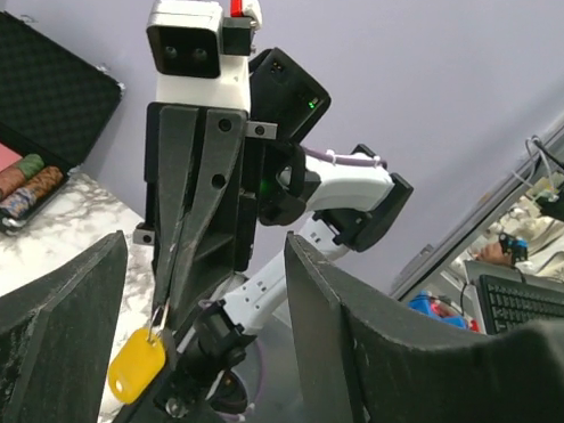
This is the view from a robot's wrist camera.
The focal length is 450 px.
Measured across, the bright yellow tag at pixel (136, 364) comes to 21 millimetres.
